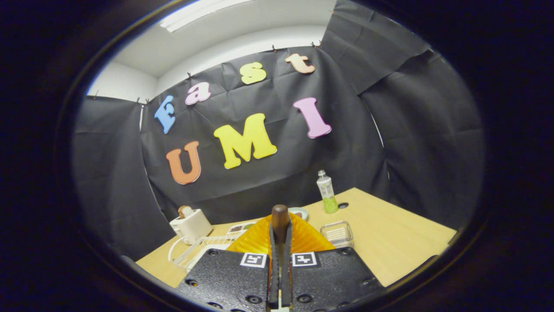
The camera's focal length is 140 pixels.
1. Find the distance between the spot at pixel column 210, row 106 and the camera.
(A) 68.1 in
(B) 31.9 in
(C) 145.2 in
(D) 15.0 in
B
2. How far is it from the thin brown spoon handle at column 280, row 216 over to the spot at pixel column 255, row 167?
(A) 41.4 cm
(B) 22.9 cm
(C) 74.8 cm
C
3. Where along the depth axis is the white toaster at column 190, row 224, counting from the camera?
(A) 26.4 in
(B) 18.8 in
B
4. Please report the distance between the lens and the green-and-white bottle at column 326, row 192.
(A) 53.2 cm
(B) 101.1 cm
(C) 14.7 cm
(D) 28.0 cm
A
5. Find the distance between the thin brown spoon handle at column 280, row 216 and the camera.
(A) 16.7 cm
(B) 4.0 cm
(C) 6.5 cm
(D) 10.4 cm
D
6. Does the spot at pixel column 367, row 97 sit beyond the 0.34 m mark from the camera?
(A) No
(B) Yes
B
